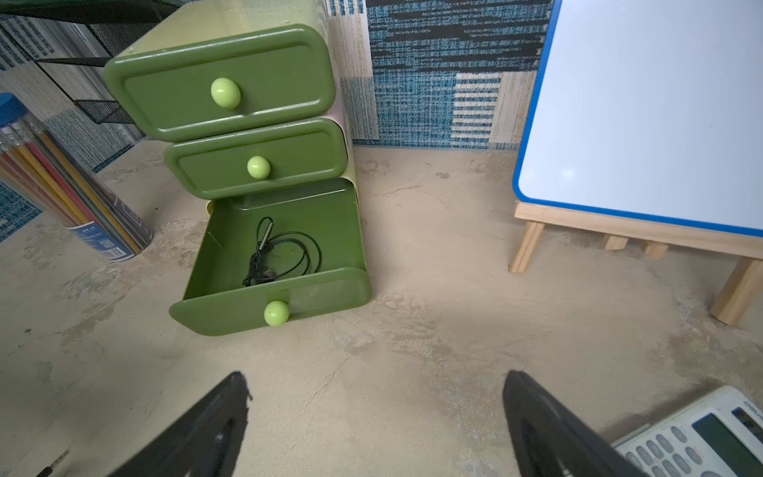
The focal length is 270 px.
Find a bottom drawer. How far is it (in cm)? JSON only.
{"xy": [221, 307], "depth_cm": 27.1}
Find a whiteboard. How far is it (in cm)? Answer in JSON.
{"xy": [642, 140], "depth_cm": 21.9}
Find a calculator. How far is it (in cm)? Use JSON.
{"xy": [679, 439], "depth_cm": 19.7}
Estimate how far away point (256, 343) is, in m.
0.30
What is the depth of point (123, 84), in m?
0.24
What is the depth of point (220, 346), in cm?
30.5
